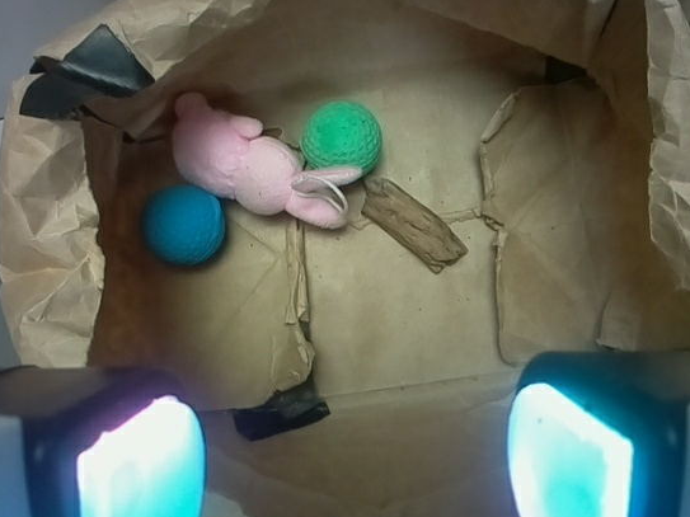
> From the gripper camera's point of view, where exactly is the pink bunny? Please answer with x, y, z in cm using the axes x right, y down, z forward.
(-4.2, -3.5, 19.2)
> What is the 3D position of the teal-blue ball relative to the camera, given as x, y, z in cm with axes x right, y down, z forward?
(-7.2, -1.1, 19.9)
